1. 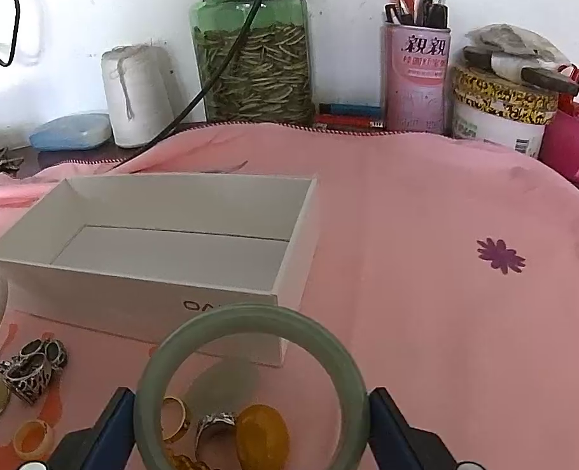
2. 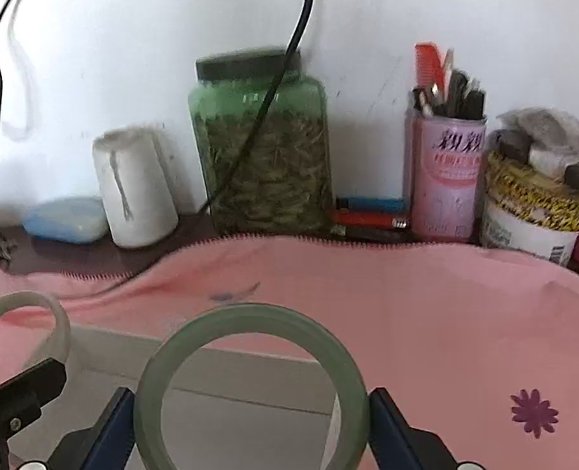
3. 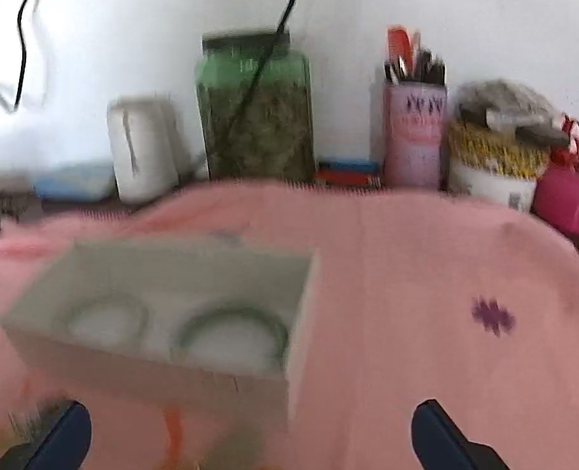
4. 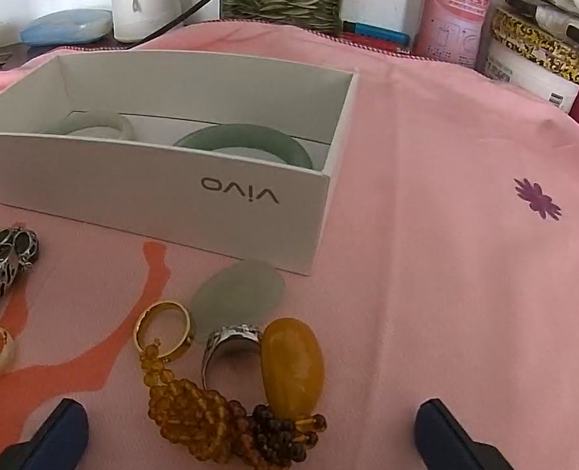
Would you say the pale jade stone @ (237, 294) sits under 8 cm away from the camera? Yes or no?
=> No.
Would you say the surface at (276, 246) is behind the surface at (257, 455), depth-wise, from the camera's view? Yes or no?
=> Yes.
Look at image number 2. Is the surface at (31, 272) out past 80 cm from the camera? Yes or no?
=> No.
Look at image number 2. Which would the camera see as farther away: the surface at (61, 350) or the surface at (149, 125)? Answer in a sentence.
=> Of the surface at (61, 350) and the surface at (149, 125), the one sitting further away is the surface at (149, 125).
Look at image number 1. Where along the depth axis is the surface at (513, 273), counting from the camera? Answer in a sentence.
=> From where the picture was taken, the surface at (513, 273) is about 21.3 cm away.
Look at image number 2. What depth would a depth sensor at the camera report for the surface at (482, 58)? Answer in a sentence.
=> The estimated depth of the surface at (482, 58) from the camera is 29.7 cm.
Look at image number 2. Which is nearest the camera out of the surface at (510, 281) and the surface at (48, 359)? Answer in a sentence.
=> When the surface at (510, 281) and the surface at (48, 359) are compared by distance to the camera, the closer is the surface at (48, 359).
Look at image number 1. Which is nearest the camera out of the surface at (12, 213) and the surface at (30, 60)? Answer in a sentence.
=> In the depth comparison of the surface at (12, 213) and the surface at (30, 60), the closer one is the surface at (12, 213).
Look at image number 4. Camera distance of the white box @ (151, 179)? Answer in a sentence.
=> Looking through the camera, the white box @ (151, 179) is about 13.2 cm away.
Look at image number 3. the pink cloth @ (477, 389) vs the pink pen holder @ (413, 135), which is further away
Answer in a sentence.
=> Of the pink cloth @ (477, 389) and the pink pen holder @ (413, 135), the one with the larger depth is the pink pen holder.
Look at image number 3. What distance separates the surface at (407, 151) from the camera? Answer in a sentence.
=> Judging by eye, the surface at (407, 151) is 36.4 cm from the camera.
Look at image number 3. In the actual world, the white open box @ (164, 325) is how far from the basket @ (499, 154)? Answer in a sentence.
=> The basket @ (499, 154) lies at a distance from the white open box @ (164, 325) of about 30.7 cm.
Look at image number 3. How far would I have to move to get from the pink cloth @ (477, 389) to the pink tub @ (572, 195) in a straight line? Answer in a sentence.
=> Going straight from the pink cloth @ (477, 389) to the pink tub @ (572, 195) covers 26.6 cm.
